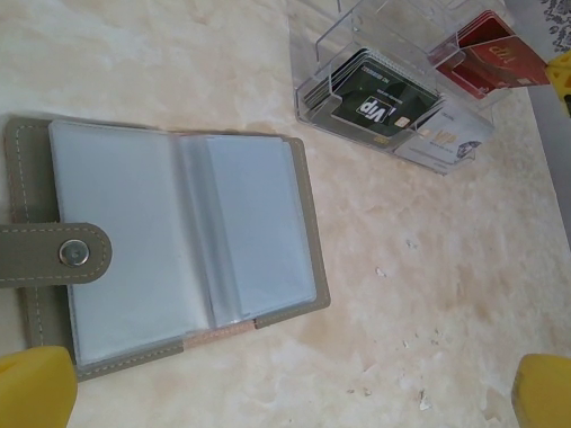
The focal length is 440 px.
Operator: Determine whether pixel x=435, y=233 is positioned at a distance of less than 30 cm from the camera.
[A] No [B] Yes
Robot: A
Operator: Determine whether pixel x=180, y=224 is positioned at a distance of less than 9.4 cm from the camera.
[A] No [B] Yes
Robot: A
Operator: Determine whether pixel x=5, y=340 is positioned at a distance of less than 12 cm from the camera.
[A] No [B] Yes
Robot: A
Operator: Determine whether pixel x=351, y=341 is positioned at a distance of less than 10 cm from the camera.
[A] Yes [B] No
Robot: B
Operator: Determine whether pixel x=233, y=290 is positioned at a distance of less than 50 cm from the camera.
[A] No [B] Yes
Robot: B
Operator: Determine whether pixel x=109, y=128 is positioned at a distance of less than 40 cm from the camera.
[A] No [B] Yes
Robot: B
